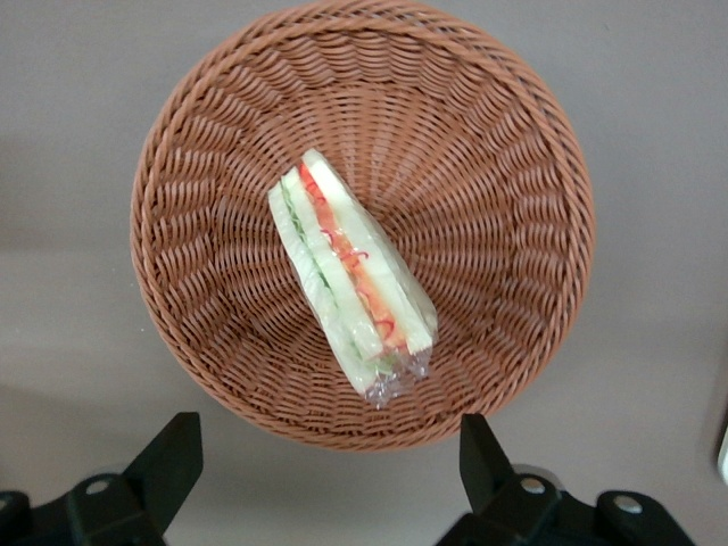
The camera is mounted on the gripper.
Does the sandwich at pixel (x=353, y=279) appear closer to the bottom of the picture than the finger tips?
no
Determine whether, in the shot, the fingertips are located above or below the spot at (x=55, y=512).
above
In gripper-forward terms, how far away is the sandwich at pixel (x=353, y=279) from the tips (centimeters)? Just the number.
8.1
